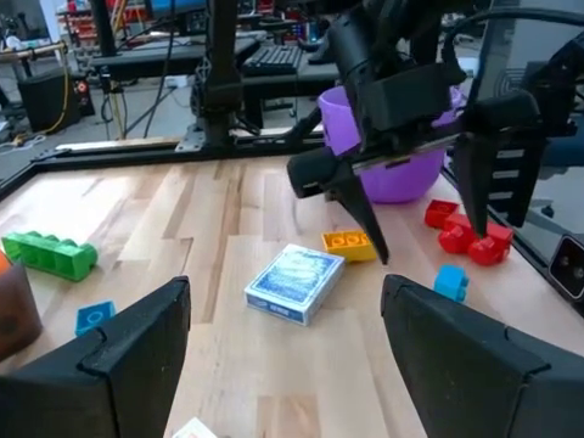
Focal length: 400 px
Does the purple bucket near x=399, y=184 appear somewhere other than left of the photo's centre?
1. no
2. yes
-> 2. yes
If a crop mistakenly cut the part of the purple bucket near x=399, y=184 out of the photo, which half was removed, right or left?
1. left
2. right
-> 2. right
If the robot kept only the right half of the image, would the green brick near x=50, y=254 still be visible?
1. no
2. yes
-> 1. no
